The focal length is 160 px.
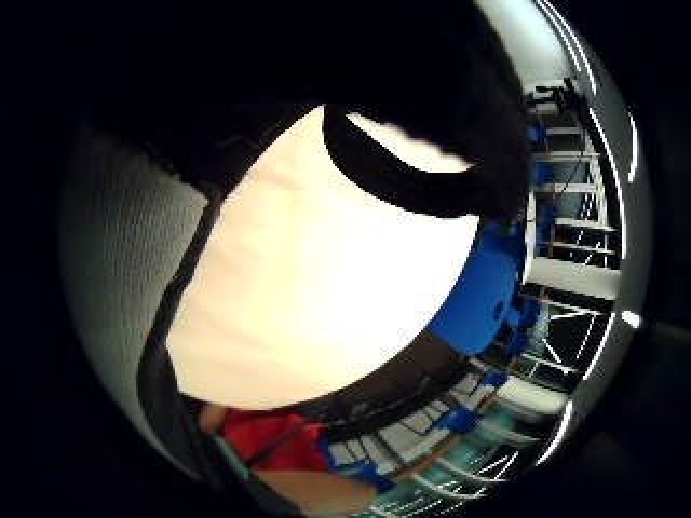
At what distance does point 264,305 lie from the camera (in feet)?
0.561

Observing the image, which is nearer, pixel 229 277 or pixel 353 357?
pixel 229 277

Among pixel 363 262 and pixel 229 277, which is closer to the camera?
pixel 229 277

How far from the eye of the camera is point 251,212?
0.154 meters

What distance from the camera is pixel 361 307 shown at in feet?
0.761

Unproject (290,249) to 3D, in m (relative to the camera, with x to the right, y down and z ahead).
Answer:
(-0.067, 0.000, 0.175)

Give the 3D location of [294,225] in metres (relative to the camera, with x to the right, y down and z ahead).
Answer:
(-0.062, -0.026, 0.175)

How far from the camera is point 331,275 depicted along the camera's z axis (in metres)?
0.200

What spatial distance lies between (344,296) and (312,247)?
8.1 cm

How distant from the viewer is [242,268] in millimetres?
159

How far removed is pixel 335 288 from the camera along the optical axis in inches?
8.11

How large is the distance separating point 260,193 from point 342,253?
0.118 metres

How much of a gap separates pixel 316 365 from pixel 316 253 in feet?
0.591

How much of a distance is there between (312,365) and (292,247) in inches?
7.35

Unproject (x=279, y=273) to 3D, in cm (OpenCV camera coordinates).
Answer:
(-8.0, 2.7, 17.4)

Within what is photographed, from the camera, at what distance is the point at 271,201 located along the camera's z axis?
0.523ft

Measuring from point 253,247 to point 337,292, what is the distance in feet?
0.383

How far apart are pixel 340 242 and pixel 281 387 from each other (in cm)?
25.2

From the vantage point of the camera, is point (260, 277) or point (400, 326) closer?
point (260, 277)

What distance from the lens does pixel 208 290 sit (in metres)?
0.145

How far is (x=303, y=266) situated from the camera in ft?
0.603
